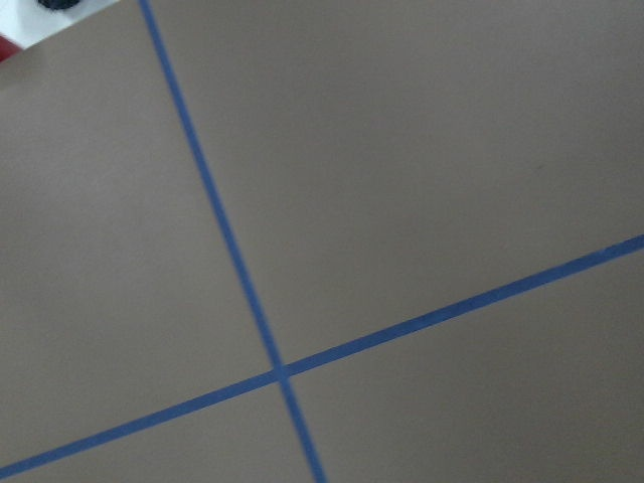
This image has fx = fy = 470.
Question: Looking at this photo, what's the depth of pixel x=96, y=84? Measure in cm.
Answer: That's 44.0 cm.

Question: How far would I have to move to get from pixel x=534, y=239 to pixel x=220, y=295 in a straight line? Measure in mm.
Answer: They're about 252 mm apart.

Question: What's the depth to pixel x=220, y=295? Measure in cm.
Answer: Depth: 39.3 cm.

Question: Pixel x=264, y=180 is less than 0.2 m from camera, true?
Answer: No.

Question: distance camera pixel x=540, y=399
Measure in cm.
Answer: 33.6 cm.

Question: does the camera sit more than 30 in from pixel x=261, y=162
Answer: No.

